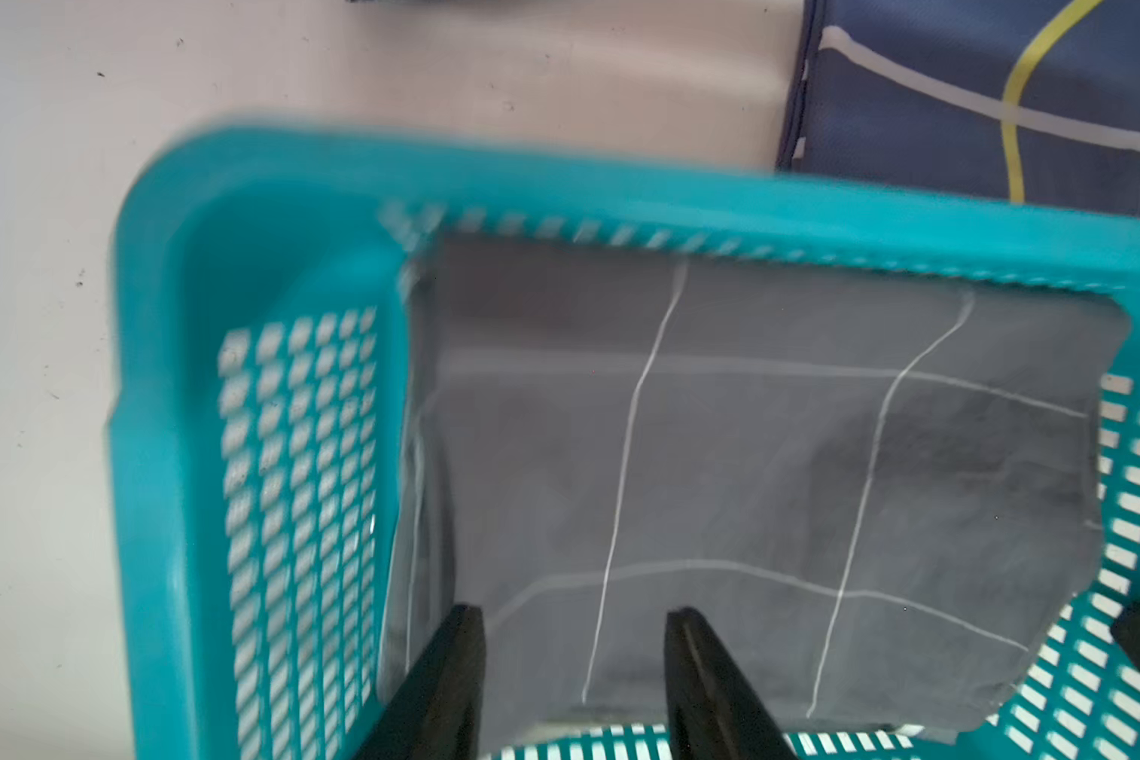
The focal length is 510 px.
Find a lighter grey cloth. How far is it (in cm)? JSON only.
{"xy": [829, 435], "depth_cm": 17.1}
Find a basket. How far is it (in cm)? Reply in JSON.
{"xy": [257, 485], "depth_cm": 13.7}
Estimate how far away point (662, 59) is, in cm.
21.5
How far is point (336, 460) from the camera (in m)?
0.173
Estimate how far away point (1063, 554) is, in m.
0.190
